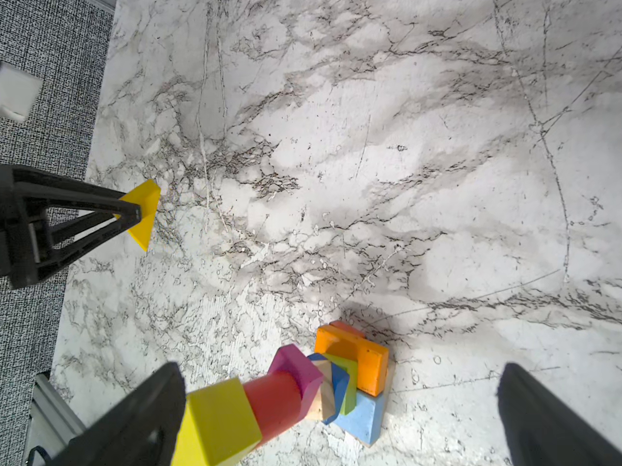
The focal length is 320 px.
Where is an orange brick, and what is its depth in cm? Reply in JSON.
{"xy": [338, 343], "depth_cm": 24.8}
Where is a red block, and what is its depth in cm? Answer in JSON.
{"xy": [273, 393], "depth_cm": 17.6}
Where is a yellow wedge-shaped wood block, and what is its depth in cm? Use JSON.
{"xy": [144, 195], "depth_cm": 28.7}
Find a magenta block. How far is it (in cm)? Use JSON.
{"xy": [289, 361], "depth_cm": 19.8}
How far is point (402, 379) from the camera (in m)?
0.247
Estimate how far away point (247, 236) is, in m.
0.360
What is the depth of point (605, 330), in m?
0.187
